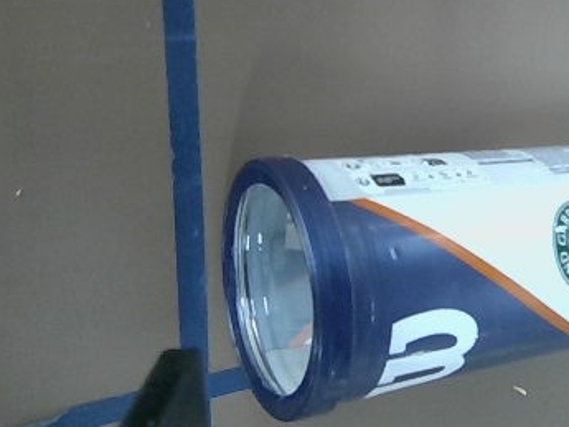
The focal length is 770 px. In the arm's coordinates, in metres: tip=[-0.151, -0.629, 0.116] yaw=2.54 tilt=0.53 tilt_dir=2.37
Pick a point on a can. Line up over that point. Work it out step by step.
Can: at (383, 274)
Where the gripper would land: (330, 275)
Error right in the image ≈ 0.014 m
Error up in the image ≈ -0.003 m
Image right, in the arm's axes = (cos(yaw), sin(yaw)) = (cos(2.54), sin(2.54)) = (-0.824, 0.566)
Image up, in the arm's axes = (-sin(yaw), cos(yaw)) = (-0.566, -0.824)
Move = error right * image right + error up * image up = 0.014 * (-0.824, 0.566) + (-0.003) * (-0.566, -0.824) = (-0.010, 0.010) m
New position = tip + move = (-0.151, -0.629) + (-0.010, 0.010) = (-0.161, -0.619) m
Distance to move = sqrt((-0.010)^2 + 0.010^2) = 0.014 m
Lined up before the move (within 0.02 m)? 0.014 < 0.02, so yes
